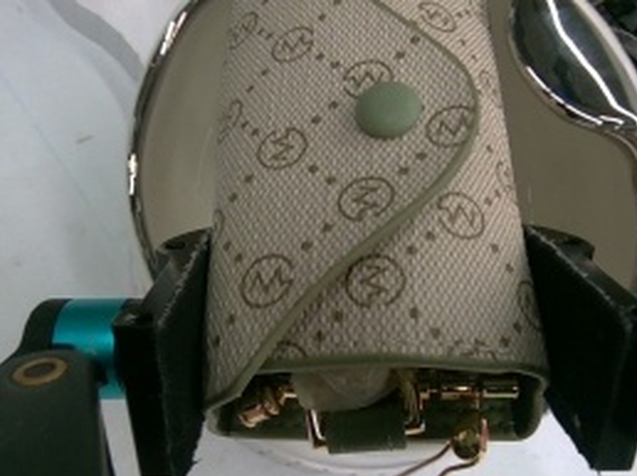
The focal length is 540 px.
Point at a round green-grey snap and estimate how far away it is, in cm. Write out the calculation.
Location: (388, 112)
Edge pixels: (356, 110), (423, 110)
Span in pixels = 423 - 356 = 67 px
Physical span ≈ 1.2 cm
Depth = focal length * physical span / span in pixels = 540 * 1.2 / 67 = 9.7 cm
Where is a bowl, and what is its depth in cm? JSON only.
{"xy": [591, 136], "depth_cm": 11.9}
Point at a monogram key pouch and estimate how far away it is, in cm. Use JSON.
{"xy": [371, 233], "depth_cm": 8.9}
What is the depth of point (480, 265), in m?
0.090
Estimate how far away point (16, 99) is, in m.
0.192
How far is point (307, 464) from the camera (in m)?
0.176
